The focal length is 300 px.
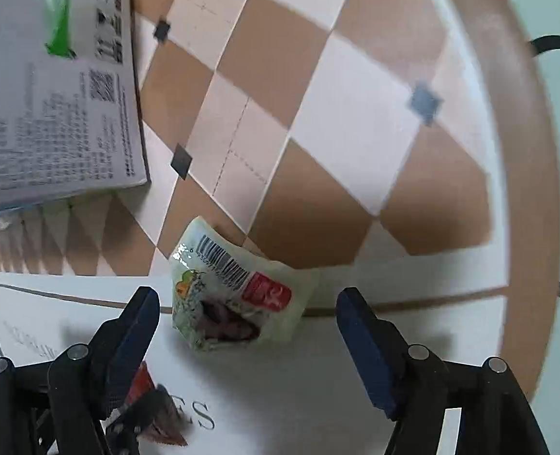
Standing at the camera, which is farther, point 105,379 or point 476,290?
point 476,290

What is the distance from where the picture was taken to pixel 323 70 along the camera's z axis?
0.104m

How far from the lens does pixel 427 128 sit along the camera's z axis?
96 millimetres

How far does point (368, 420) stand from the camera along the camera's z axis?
128mm

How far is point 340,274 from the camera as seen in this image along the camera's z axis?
0.121m

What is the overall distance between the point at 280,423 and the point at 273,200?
12.6 centimetres

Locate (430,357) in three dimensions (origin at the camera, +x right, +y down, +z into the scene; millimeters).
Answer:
(44, 38, 73)

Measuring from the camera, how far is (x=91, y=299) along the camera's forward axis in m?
0.183

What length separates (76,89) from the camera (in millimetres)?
113

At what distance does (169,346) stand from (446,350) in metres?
0.151

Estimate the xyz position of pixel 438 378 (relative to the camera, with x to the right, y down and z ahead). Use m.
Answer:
(0.043, 0.040, 0.064)

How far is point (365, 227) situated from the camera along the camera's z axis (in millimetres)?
113

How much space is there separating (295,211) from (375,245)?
0.035 m

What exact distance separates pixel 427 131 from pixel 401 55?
0.030m

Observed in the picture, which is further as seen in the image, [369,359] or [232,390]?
[232,390]

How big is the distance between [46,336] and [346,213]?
32.1cm

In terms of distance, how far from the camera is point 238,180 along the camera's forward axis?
0.126m

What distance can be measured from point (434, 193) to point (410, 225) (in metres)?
0.015

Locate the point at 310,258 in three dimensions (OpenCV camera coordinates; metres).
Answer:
(0.013, 0.013, 0.124)

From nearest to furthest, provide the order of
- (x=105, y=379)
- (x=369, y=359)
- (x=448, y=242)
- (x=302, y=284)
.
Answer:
(x=105, y=379) < (x=369, y=359) < (x=448, y=242) < (x=302, y=284)

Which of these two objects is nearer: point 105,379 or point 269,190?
point 105,379

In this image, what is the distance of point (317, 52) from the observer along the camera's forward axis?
103 mm

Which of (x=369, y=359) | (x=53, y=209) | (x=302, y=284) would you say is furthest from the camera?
(x=53, y=209)
